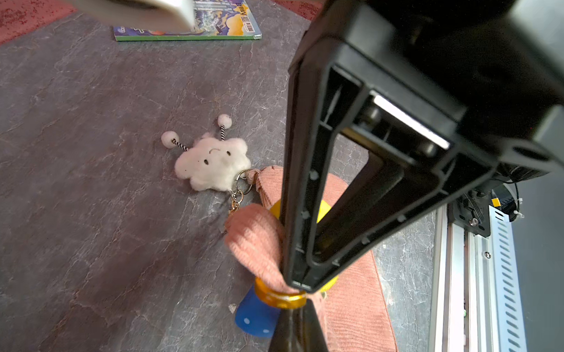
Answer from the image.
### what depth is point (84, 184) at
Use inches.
about 11.7 inches

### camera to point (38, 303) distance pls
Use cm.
about 23.6 centimeters

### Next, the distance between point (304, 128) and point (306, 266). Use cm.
about 5.1 centimeters

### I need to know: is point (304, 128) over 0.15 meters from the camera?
no

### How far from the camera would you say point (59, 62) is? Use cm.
about 37.9 centimeters

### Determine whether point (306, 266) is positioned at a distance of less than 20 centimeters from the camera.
yes

